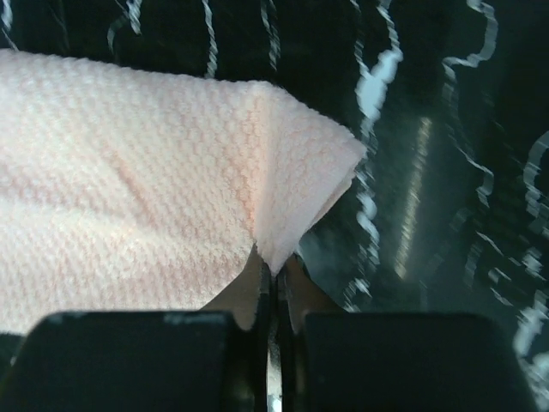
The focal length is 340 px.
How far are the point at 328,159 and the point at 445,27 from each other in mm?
72

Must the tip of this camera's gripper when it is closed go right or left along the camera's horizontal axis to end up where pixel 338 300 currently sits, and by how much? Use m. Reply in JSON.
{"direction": "right", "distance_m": 0.034}

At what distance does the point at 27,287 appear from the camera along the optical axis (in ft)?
0.526

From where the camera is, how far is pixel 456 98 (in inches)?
5.59

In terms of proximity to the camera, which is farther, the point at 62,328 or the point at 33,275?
the point at 33,275

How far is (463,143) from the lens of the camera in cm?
14.9

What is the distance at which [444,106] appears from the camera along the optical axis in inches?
5.64

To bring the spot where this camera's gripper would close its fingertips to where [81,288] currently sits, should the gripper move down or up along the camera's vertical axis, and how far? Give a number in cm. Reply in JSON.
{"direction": "down", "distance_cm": 1.9}

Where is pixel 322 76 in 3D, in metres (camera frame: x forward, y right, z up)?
(0.139, 0.018, 0.055)

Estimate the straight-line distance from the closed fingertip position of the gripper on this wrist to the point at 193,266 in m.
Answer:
0.039

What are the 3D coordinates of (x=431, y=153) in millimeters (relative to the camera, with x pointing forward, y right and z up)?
(151, 69, 25)

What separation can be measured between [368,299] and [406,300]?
21mm

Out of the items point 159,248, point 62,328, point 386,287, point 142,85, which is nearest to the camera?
point 62,328

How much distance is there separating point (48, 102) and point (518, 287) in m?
0.239

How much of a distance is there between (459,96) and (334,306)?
113 millimetres

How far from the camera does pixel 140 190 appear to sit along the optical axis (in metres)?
0.146

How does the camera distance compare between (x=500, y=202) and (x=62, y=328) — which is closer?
(x=62, y=328)

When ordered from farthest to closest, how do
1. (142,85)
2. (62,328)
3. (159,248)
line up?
(159,248), (142,85), (62,328)

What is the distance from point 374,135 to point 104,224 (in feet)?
0.417

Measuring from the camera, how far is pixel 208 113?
0.136 meters

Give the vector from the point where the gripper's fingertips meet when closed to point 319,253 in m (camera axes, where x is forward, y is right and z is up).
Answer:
(0.019, 0.023, -0.003)

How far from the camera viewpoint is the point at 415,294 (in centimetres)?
17.8

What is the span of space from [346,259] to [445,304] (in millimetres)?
63

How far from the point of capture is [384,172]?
15.4 centimetres

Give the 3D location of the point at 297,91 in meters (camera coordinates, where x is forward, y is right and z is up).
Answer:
(0.140, 0.008, 0.050)

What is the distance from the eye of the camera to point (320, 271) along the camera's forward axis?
0.172m
